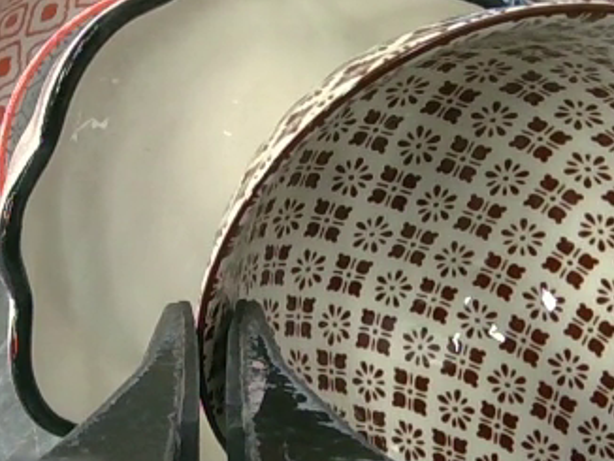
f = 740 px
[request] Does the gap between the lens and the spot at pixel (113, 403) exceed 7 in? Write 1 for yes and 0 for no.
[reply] 0
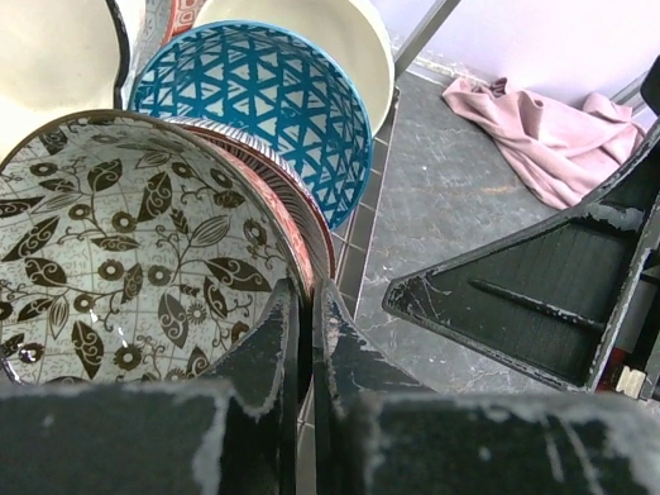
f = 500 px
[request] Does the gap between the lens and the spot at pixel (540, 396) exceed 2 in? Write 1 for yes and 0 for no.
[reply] 0
